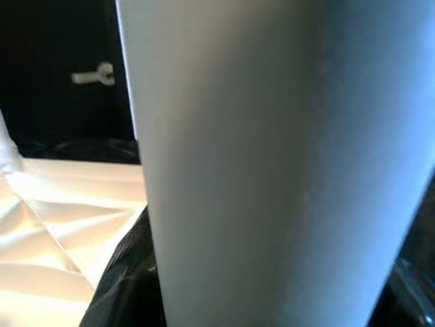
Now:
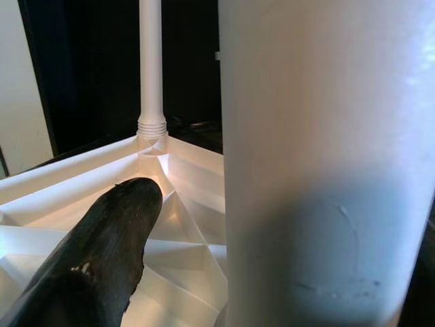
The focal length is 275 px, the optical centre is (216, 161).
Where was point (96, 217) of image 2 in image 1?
out of view
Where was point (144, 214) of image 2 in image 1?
out of view
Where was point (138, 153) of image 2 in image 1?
out of view
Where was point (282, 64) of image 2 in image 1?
out of view
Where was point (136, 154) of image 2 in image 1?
out of view
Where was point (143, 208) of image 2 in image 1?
out of view
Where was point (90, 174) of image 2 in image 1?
out of view
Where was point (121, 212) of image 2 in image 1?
out of view
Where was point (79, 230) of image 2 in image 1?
on the gripper
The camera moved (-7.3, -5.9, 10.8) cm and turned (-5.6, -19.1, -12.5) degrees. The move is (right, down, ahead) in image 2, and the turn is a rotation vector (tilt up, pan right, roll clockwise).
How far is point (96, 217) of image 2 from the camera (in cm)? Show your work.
Same point in image 1: out of view, so can't triangulate
Depth ≈ 6.8 cm
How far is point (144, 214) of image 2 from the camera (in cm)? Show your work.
Same point in image 1: out of view, so can't triangulate
Depth ≈ 8.1 cm
